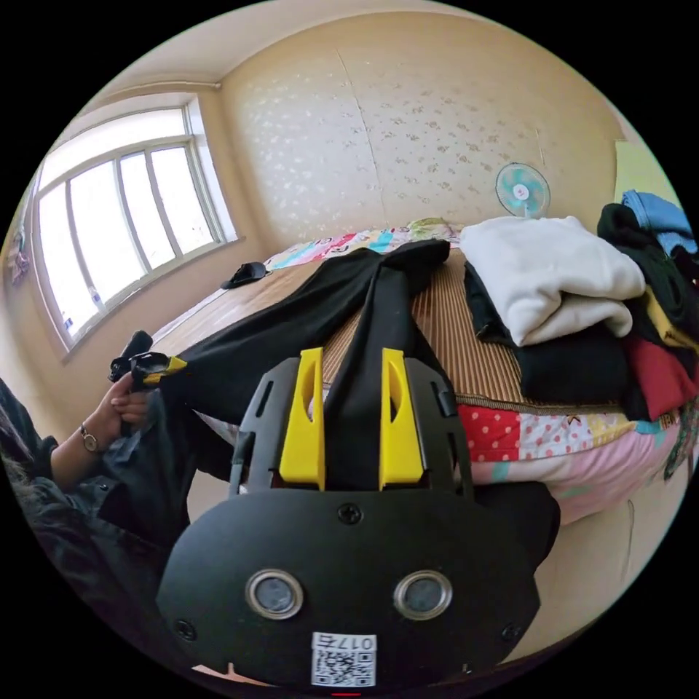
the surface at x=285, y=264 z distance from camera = 1.28 metres
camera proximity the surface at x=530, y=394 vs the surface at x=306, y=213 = the surface at x=530, y=394
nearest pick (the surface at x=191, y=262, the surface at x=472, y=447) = the surface at x=472, y=447
